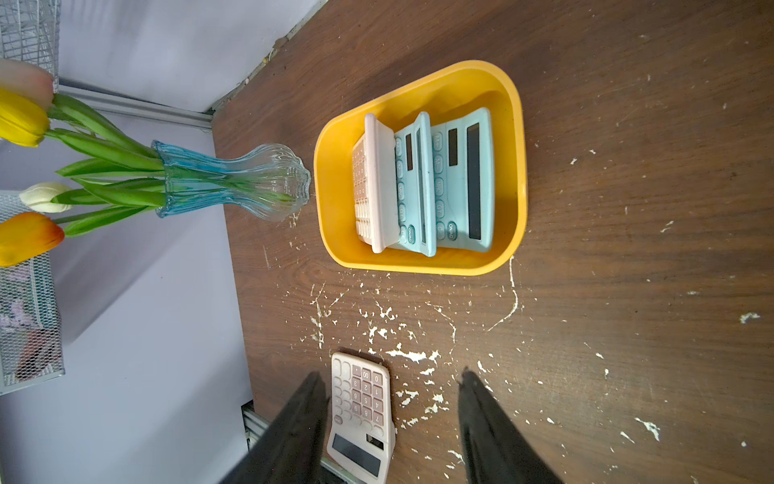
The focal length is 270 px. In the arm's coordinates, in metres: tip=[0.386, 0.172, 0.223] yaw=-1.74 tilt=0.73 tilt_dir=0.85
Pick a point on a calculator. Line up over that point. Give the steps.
Calculator: at (361, 441)
Where the gripper would land: (524, 273)
Gap right in the picture ≈ -0.200 m
Gap up in the picture ≈ -0.259 m
Picture right, in the arm's axes = (cos(yaw), sin(yaw)) = (cos(-1.74), sin(-1.74)) = (-0.168, -0.986)
Picture up, in the arm's axes = (-sin(yaw), cos(yaw)) = (0.986, -0.168)
Move = gap right × picture right + gap up × picture up = -0.200 × (-0.168, -0.986) + (-0.259) × (0.986, -0.168) = (-0.222, 0.241) m
Goal = tip + move = (0.386, 0.172) + (-0.222, 0.241) = (0.164, 0.413) m
Length of the move = √((-0.222)² + 0.241²) = 0.328 m
Already lined up (within 0.02 m)? 0.328 ≥ 0.02, so no
